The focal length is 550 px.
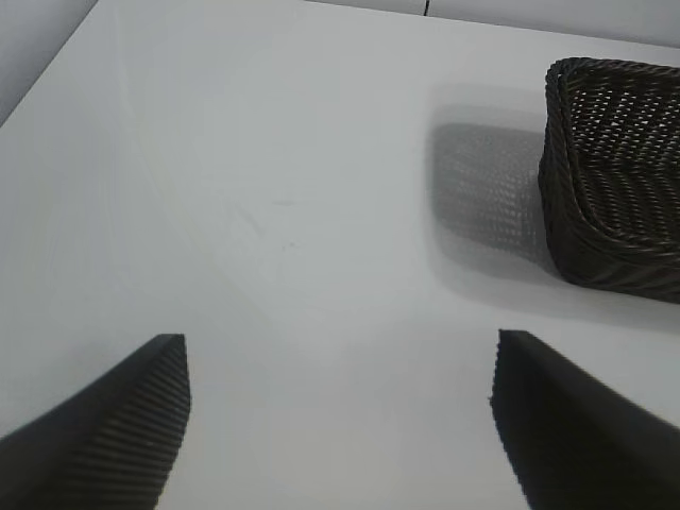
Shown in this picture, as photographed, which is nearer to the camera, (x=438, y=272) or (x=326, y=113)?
(x=438, y=272)

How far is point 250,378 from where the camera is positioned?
1.172 ft

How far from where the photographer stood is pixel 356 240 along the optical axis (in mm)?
438

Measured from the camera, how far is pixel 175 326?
0.375 metres

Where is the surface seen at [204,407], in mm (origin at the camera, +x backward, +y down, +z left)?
(-343, 103, 88)

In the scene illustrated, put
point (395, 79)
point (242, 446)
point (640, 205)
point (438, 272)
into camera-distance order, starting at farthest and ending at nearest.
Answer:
point (395, 79) → point (640, 205) → point (438, 272) → point (242, 446)

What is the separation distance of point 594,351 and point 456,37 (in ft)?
1.274

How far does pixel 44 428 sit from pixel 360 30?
1.965ft

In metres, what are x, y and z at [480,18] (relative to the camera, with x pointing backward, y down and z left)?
(-0.682, -0.275, -0.166)

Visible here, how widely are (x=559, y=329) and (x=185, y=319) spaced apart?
26.9 cm

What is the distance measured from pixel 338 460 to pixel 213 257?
0.174 m

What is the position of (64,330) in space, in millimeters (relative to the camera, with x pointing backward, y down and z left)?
(-364, 59, 186)

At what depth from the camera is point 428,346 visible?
0.386m

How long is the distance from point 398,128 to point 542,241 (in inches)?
6.71

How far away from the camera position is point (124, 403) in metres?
0.088

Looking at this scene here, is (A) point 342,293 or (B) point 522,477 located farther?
(A) point 342,293

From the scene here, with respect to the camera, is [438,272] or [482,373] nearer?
[482,373]

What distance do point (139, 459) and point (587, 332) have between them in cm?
37.9

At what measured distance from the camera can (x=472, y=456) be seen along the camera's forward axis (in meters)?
0.342

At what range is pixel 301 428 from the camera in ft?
1.120

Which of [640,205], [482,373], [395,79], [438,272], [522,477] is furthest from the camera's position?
[395,79]

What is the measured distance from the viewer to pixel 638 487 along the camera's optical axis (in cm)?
7.3

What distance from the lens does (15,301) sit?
0.374 m
